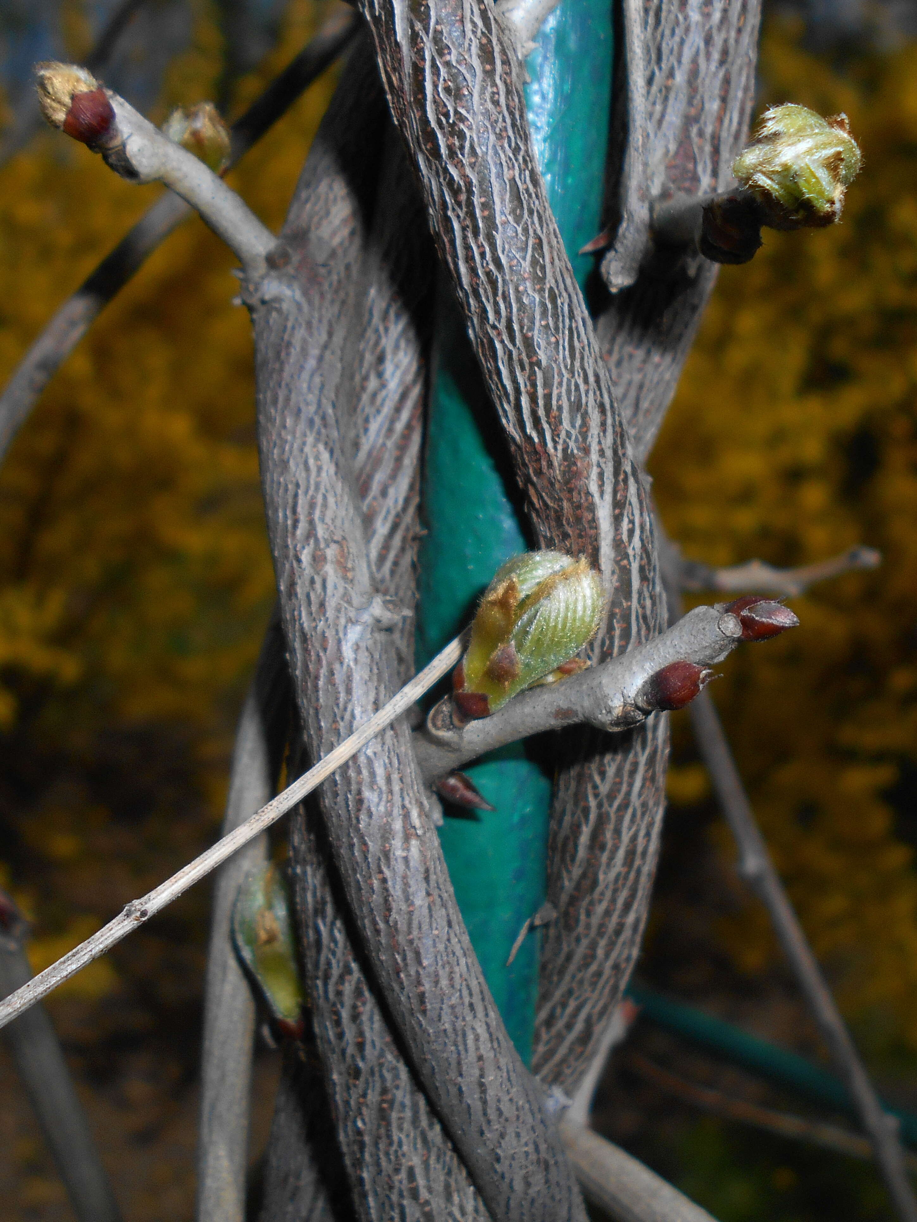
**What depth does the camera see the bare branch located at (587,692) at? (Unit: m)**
About 0.136 meters.

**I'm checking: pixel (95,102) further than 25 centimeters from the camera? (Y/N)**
N.

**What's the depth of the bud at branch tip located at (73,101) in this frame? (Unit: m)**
About 0.142 meters.

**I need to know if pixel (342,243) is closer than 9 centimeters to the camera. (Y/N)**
N.

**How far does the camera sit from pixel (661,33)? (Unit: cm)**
About 16.2 centimeters.

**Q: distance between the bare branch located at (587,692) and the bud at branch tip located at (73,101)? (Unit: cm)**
About 7.8 centimeters.

